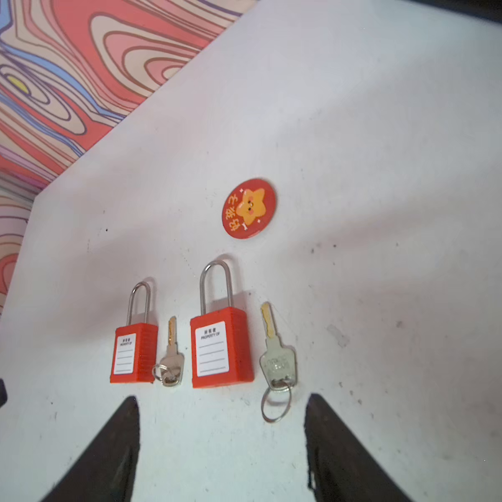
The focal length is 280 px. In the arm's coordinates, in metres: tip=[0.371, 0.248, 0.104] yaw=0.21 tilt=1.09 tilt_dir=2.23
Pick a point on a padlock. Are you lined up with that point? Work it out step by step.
Padlock: at (221, 344)
Spot straight below the gripper: (318, 404)
Offset right in the picture: about -0.053 m
Offset up in the picture: about 0.034 m
Picture right, in the arm's axes = (cos(yaw), sin(yaw)) = (cos(0.21), sin(0.21)) = (0.978, 0.208)
Picture up, in the arm's axes = (-sin(yaw), cos(yaw)) = (-0.208, 0.978)
Move = offset right * picture right + offset up * picture up = -0.053 * (0.978, 0.208) + 0.034 * (-0.208, 0.978) = (-0.059, 0.022) m
Goal = tip + move = (0.371, 0.248) + (-0.059, 0.022) = (0.312, 0.270) m
Distance to move = sqrt((-0.059)^2 + 0.022^2) = 0.063 m
Lined up (within 0.02 m)? 0.063 >= 0.02, so no
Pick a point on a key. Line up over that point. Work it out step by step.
Key: at (173, 359)
Spot straight below the gripper: (318, 404)
Offset right in the picture: about -0.115 m
Offset up in the picture: about 0.031 m
Picture right, in the arm's axes = (cos(yaw), sin(yaw)) = (cos(0.21), sin(0.21)) = (0.978, 0.208)
Picture up, in the arm's axes = (-sin(yaw), cos(yaw)) = (-0.208, 0.978)
Move = offset right * picture right + offset up * picture up = -0.115 * (0.978, 0.208) + 0.031 * (-0.208, 0.978) = (-0.119, 0.006) m
Goal = tip + move = (0.371, 0.248) + (-0.119, 0.006) = (0.252, 0.254) m
Distance to move = sqrt((-0.119)^2 + 0.006^2) = 0.119 m
Lined up already (within 0.02 m)? 0.119 >= 0.02, so no
